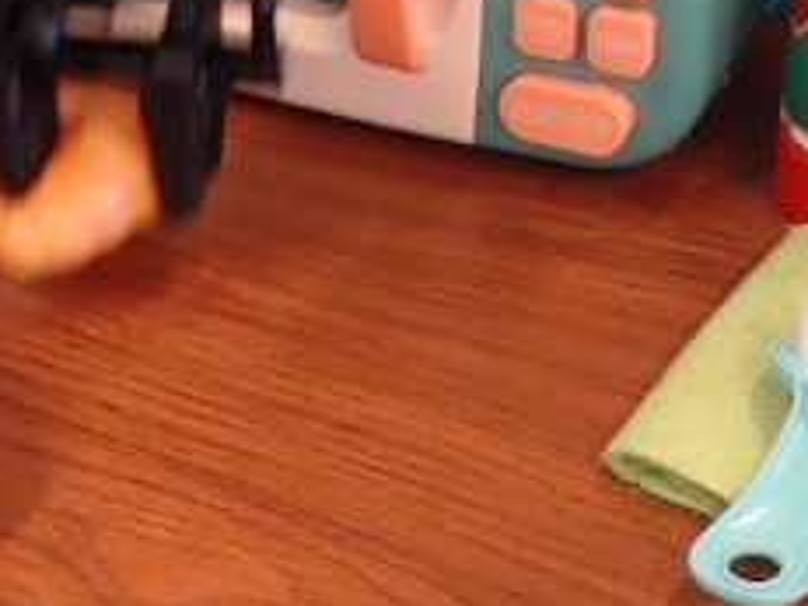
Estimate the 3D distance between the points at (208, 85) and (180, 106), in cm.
0.9
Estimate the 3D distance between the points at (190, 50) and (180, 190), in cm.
4.1
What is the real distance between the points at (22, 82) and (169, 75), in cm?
4.9
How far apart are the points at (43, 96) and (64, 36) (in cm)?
3.5
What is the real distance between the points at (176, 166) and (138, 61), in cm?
2.8
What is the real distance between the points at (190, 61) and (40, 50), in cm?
4.4
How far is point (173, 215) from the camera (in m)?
0.559
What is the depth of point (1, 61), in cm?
53.5
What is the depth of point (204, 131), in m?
0.537
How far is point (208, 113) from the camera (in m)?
0.535
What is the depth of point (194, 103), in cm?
52.9
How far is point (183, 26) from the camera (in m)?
0.524
